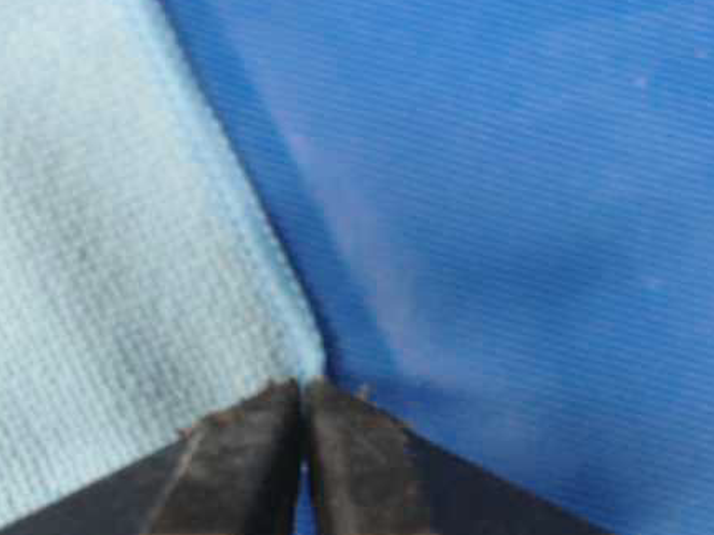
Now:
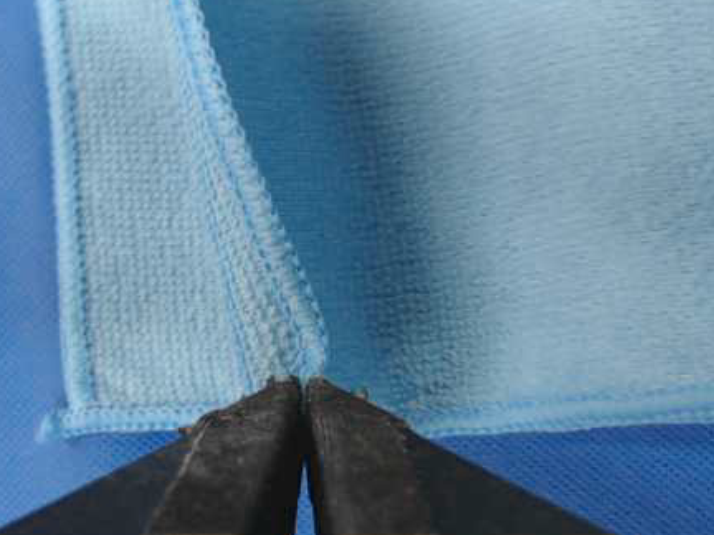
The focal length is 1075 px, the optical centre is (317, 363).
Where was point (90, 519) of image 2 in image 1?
on the gripper
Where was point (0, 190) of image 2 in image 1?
out of view
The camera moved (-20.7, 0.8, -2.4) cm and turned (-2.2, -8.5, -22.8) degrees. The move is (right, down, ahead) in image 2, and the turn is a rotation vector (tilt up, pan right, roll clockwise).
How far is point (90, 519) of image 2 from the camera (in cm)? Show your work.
In image 1: it moves with the camera, so can't triangulate
Estimated depth ~ 9.2 cm
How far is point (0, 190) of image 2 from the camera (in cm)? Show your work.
In image 1: out of view, so can't triangulate
Estimated depth ~ 22.5 cm
